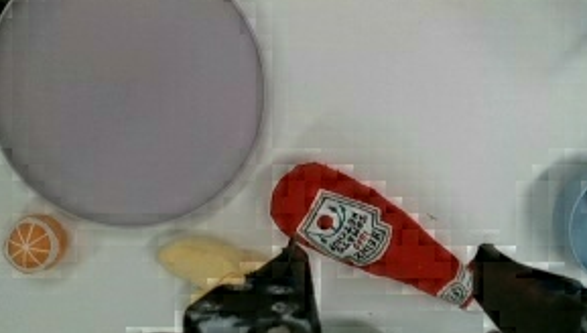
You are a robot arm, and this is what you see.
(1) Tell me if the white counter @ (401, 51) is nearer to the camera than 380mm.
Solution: No.
